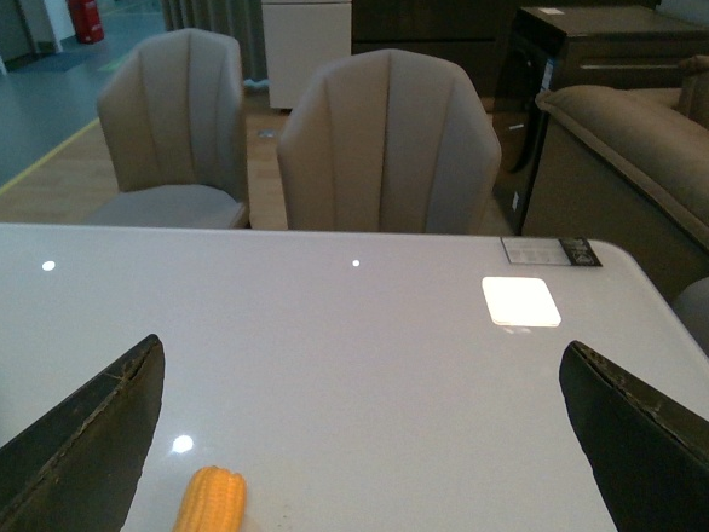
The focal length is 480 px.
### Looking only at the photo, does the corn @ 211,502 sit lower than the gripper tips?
yes

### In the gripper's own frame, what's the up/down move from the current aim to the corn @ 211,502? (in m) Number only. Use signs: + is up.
-0.287

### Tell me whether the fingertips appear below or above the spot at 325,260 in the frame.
below

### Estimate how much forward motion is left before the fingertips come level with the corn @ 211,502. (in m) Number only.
0.146

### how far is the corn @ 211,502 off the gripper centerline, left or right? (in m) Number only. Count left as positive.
0.094

